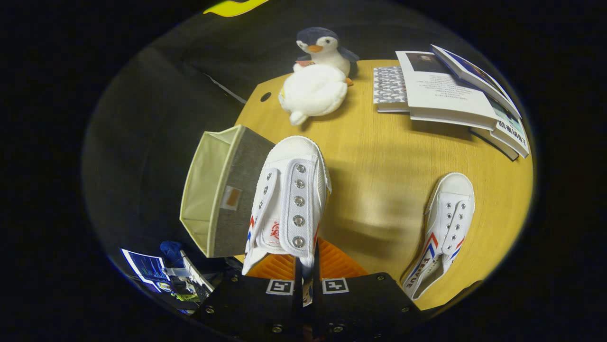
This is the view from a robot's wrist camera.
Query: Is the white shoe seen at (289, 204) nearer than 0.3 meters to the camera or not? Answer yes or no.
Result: yes
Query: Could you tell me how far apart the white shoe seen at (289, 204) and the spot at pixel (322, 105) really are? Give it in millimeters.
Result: 264
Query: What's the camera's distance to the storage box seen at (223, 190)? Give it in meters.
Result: 0.203
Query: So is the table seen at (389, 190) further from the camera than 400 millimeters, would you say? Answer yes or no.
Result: no
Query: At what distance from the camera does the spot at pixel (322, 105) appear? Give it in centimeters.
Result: 28.8
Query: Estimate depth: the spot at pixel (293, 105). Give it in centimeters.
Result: 31.4
